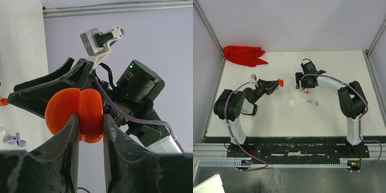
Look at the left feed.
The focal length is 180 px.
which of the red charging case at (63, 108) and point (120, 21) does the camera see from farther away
Point (120, 21)
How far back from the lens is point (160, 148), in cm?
36.9 centimeters
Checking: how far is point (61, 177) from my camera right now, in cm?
7.2 centimeters
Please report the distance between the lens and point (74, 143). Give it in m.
0.113 meters
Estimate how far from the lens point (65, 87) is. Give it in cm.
25.3 centimeters
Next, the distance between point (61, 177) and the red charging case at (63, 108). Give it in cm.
8.2 centimeters
